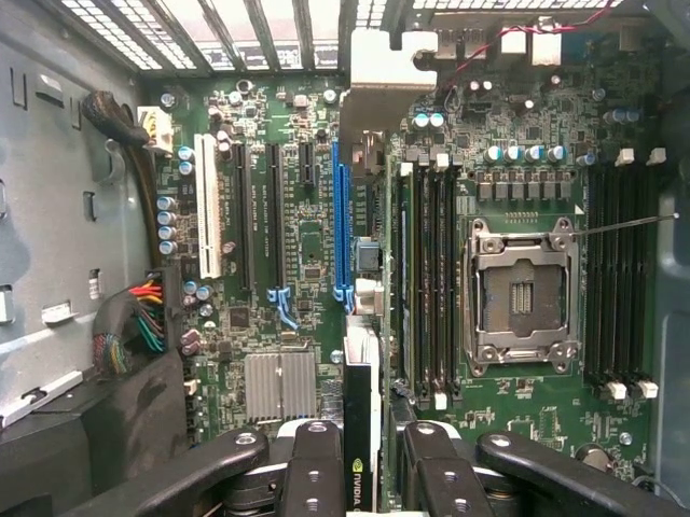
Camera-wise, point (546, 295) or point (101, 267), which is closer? Point (101, 267)
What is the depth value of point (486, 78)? 261 millimetres
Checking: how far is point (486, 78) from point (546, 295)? 143 millimetres
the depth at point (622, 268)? 272 millimetres
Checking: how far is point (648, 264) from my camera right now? 275 millimetres
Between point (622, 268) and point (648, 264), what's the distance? 20 millimetres
